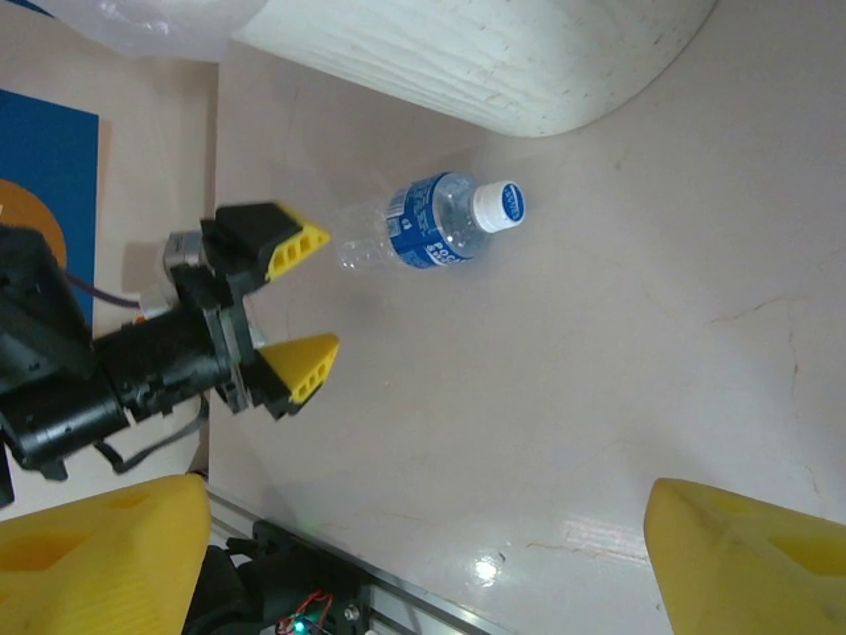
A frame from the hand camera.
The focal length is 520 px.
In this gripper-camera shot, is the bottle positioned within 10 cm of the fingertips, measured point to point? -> No
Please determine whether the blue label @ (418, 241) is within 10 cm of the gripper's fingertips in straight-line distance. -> No
